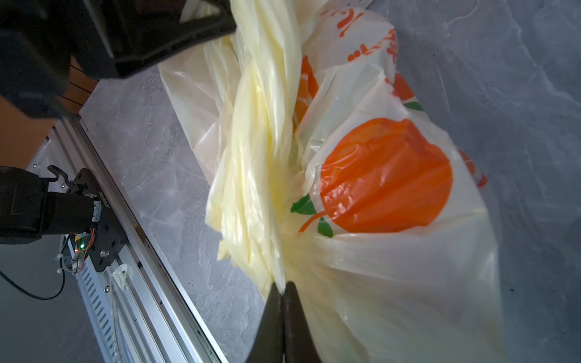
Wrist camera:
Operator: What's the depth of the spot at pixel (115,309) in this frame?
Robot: 31.1 cm
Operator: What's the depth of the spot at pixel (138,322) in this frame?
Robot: 29.4 cm
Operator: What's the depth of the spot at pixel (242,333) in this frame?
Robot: 23.9 cm
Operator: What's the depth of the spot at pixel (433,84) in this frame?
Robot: 22.3 cm
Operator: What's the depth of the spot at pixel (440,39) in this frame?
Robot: 23.0 cm
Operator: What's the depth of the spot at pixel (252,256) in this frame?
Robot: 9.5 cm
